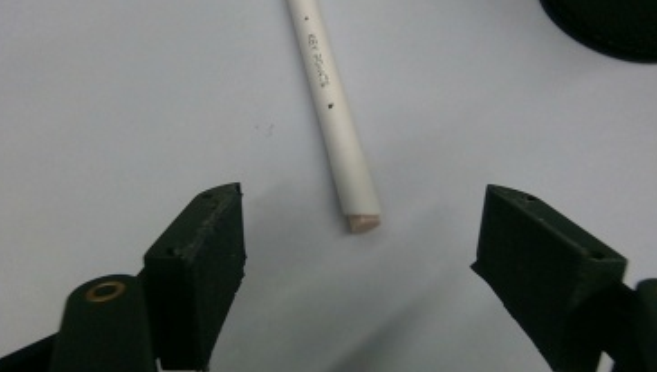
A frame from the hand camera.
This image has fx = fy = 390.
1. Estimate the distance between the camera and pixel (246, 163). Round it. Tell me briefly.
It's 15 centimetres away.
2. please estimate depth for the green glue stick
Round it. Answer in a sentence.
I don't see any green glue stick in this image.
3. Estimate the camera's range to the stick. Round it. Tell me briefly.
Approximately 15 centimetres.
